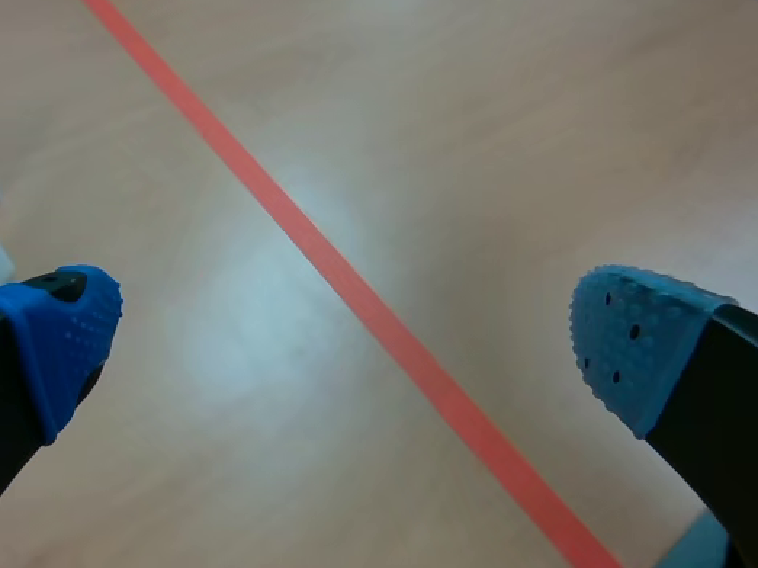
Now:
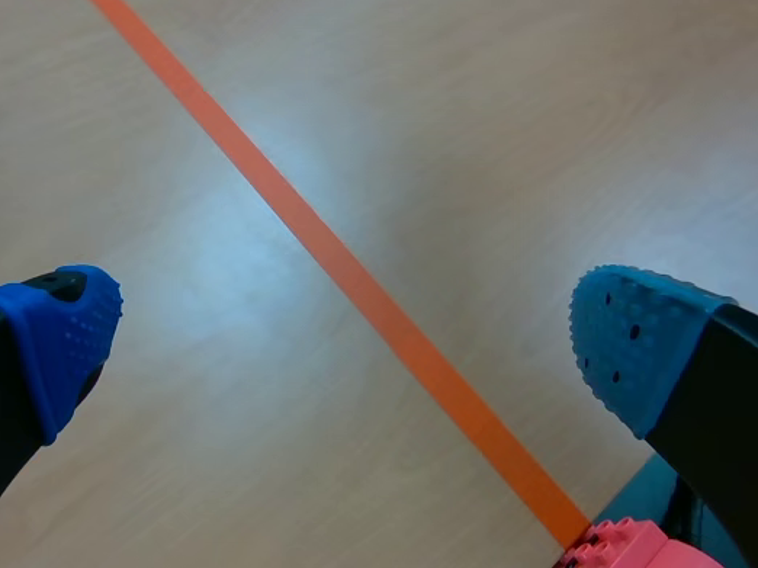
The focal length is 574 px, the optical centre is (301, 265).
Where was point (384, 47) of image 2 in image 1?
[419, 117]
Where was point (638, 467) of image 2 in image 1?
[683, 531]
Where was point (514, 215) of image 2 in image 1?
[548, 275]
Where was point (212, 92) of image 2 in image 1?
[259, 159]
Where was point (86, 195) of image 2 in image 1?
[142, 253]
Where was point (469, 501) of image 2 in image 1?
[510, 559]
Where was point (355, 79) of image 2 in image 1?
[392, 146]
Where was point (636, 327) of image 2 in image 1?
on the gripper
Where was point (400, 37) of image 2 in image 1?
[434, 107]
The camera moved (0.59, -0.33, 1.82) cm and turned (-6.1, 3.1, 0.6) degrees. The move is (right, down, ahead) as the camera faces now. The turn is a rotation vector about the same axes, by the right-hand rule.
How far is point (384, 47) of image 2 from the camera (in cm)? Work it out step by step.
Match in image 1: (419, 117)
Lens distortion: small
Without the rotation = (419, 117) rotated by (6.1, -3.1, -0.6) degrees = (388, 50)
Parallax in x = 388 − 384 = 4 px, too small to triangulate
Depth by eye ≈ 42.7 cm
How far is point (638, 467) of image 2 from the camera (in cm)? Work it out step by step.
Match in image 1: (683, 531)
Lens distortion: small
Without the rotation = (683, 531) rotated by (6.1, -3.1, -0.6) degrees = (628, 449)
Parallax in y = 449 − 467 = -18 px
Pixels from centre = 449 − 265 = 184 px
Depth = (focal length × move down − pixels from centre × move ahead) ÷ parallax = (574 × (-0.33) − 184 × 1.82) ÷ (-18) = (-189.42 − 334.88) ÷ (-18) = -524.3 ÷ (-18) = 29.1 cm
